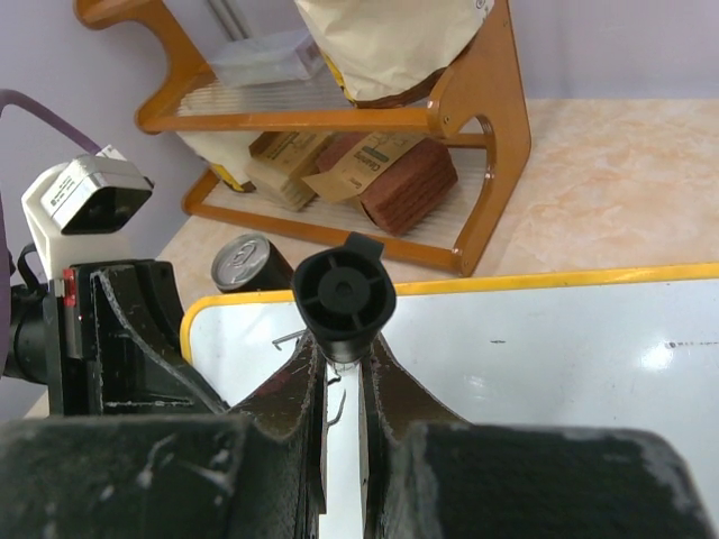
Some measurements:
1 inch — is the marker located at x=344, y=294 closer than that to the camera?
no
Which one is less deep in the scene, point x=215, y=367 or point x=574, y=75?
point x=215, y=367
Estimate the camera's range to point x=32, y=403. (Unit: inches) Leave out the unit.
23.4
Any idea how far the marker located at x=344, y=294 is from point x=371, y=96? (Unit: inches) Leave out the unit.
13.0
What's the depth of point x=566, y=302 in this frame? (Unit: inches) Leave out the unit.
6.9
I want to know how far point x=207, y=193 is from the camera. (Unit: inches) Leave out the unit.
28.2
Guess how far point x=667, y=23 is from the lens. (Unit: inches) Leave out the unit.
16.7
